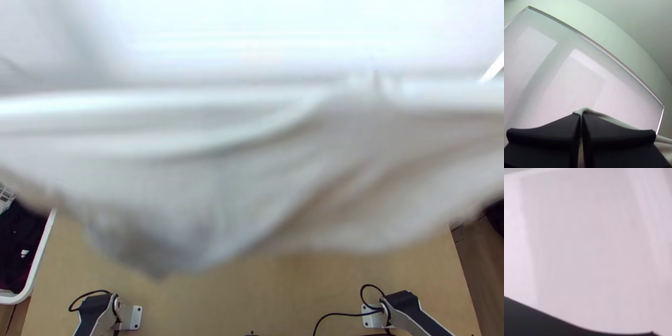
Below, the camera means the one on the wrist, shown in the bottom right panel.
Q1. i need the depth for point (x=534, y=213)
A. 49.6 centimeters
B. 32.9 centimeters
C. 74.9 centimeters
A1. C

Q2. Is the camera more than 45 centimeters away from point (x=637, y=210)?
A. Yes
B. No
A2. A

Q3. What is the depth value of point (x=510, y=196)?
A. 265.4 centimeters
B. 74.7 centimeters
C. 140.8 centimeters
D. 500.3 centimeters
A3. B

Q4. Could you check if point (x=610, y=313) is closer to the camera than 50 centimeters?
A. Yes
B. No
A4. B

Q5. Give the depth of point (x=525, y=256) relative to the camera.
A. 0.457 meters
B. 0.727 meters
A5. B

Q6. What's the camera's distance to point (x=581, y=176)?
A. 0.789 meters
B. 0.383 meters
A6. A

